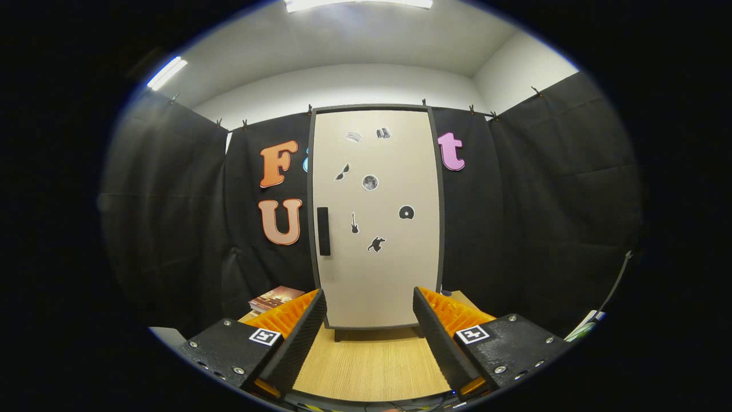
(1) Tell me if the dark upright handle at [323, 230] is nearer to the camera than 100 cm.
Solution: yes
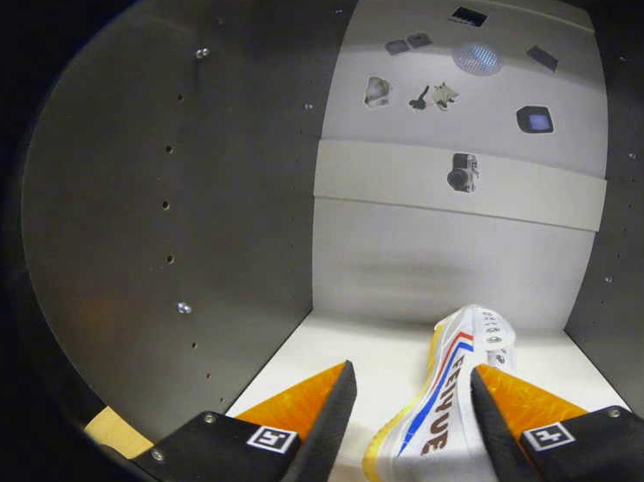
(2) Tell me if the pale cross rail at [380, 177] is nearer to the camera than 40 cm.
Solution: yes
